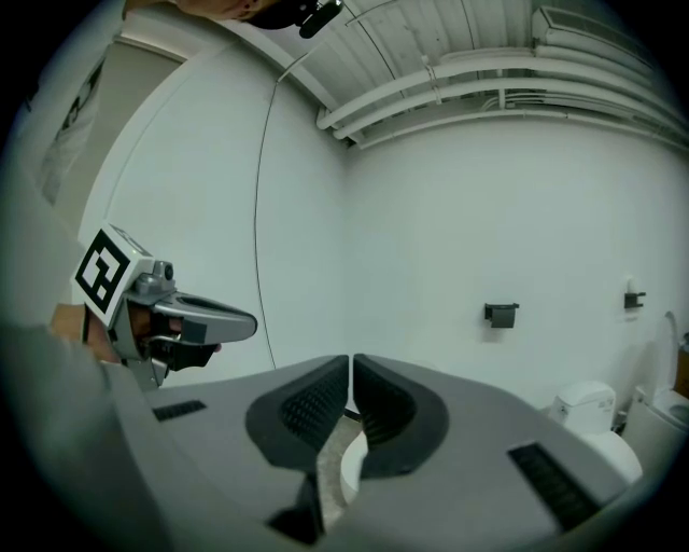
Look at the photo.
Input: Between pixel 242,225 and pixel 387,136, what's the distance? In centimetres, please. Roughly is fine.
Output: approximately 137 centimetres
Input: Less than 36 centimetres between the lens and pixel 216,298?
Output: no
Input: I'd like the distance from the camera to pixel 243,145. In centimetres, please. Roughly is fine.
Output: approximately 62 centimetres
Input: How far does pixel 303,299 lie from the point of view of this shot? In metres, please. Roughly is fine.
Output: approximately 0.97 metres
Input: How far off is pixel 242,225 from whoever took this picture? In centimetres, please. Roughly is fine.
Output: approximately 67 centimetres
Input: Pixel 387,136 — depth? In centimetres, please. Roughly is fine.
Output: approximately 115 centimetres
